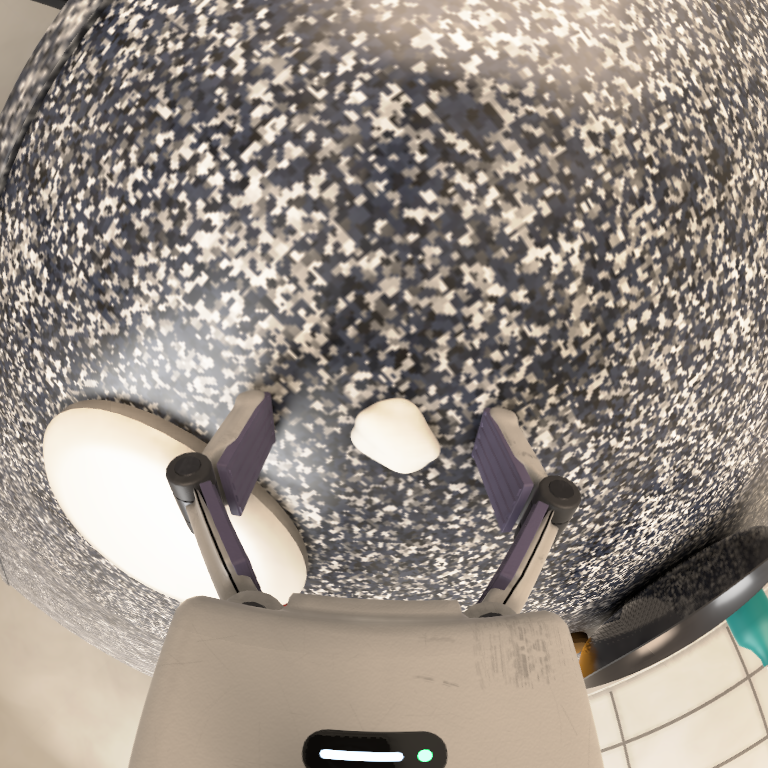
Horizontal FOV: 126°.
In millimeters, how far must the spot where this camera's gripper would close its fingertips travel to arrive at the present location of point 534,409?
66

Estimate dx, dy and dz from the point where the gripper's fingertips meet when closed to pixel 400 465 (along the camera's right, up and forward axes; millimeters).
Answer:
(10, -15, 4)

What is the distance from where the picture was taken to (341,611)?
52 millimetres

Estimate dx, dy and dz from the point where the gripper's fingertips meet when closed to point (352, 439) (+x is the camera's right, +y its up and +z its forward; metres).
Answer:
(-0.010, -0.004, 0.001)

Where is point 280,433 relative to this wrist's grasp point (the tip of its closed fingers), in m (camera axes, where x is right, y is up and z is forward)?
(-0.041, -0.002, 0.006)

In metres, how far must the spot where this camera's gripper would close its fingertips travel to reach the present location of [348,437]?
0.01

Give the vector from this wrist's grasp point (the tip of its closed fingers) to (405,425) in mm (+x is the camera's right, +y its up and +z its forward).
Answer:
(11, 3, -4)

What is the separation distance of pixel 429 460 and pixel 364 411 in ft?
0.11

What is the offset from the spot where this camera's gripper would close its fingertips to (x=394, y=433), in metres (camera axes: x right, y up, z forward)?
(0.007, 0.000, -0.004)

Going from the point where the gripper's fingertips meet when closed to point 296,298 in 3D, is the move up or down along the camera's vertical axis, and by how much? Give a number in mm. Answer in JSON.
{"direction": "up", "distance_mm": 48}

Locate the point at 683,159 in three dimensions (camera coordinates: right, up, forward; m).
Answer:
(0.118, 0.088, 0.080)

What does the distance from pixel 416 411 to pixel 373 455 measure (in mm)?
25

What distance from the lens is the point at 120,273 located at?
0.11 metres

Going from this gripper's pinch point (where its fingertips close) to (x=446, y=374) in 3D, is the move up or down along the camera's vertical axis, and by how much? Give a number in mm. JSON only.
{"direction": "up", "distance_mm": 22}

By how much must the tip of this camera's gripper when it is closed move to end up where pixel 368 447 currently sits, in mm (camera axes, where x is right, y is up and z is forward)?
(-3, -7, 1)

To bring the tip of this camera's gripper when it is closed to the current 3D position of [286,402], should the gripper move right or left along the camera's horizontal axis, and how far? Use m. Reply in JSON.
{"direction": "left", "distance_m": 0.036}

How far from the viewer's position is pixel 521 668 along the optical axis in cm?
3.8

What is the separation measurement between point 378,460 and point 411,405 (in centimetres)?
2.7

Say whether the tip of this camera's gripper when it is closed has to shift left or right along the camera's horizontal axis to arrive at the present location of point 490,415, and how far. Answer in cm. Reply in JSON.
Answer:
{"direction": "right", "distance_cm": 4.4}

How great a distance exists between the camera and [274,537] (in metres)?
0.16
